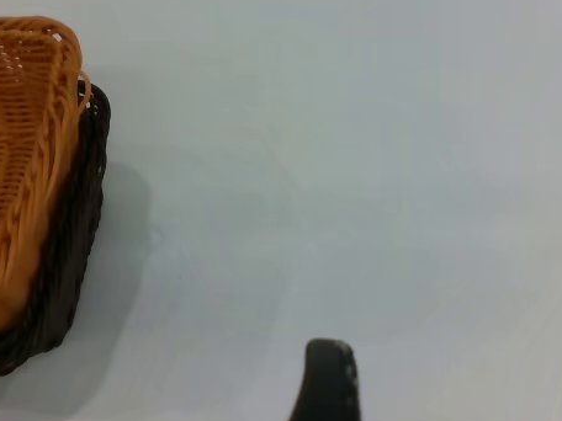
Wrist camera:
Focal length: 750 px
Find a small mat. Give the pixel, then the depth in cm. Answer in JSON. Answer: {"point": null, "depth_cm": null}
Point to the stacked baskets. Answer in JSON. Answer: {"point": [51, 303]}
